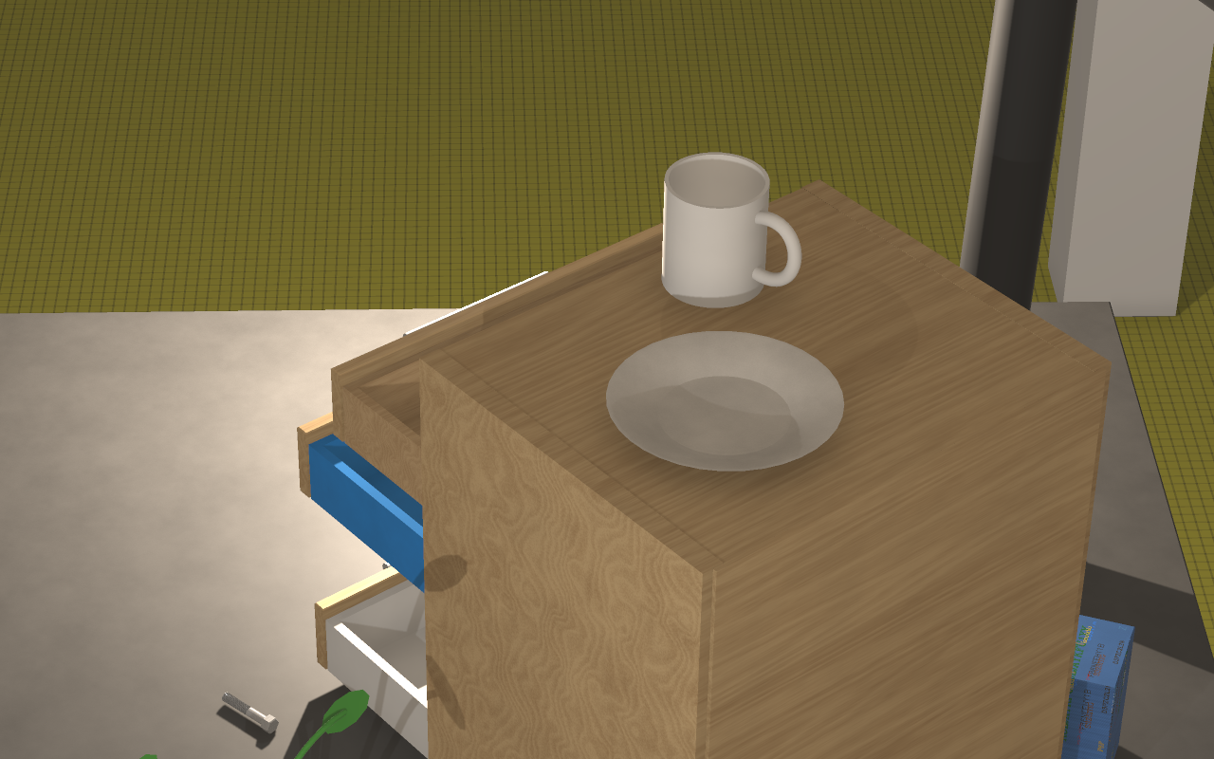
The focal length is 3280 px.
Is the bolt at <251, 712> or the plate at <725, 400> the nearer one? the plate
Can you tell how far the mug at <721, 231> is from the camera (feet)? 7.6 feet
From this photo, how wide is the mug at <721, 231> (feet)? 0.3 feet
